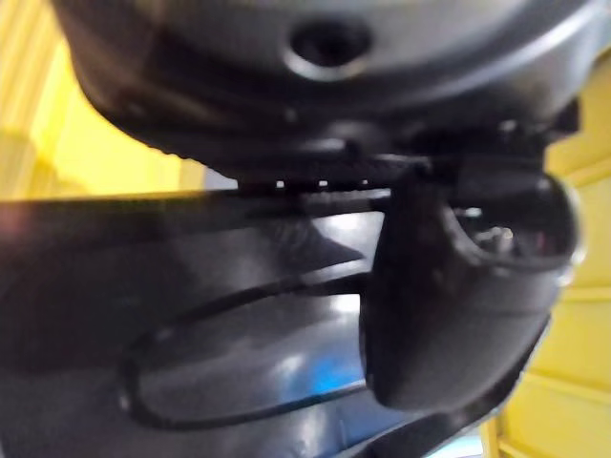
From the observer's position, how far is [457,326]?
5.2 centimetres

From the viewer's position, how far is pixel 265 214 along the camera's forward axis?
0.075 meters

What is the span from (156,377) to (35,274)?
35mm

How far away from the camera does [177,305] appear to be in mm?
71

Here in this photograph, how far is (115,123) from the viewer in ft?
0.186

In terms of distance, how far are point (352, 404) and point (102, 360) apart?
7.3 cm

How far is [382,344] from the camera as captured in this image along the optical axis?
0.216 feet

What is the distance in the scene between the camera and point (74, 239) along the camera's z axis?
0.062 meters

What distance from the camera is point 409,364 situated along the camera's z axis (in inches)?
2.43

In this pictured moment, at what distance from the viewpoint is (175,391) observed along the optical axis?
0.073 metres

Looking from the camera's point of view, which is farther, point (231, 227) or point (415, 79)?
point (231, 227)

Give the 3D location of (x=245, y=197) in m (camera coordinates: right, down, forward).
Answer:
(-0.019, -0.012, 0.073)

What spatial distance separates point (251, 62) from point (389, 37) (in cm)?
1.8

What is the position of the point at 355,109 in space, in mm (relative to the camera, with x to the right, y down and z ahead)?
(5, -20, 42)

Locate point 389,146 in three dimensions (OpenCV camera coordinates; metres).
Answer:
(0.012, -0.016, 0.047)

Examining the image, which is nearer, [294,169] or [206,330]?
[294,169]

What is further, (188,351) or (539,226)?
(188,351)

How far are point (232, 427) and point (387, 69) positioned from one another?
9.2cm

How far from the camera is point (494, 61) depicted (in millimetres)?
36

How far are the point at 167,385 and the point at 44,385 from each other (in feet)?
0.084

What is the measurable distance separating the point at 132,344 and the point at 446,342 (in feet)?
0.233
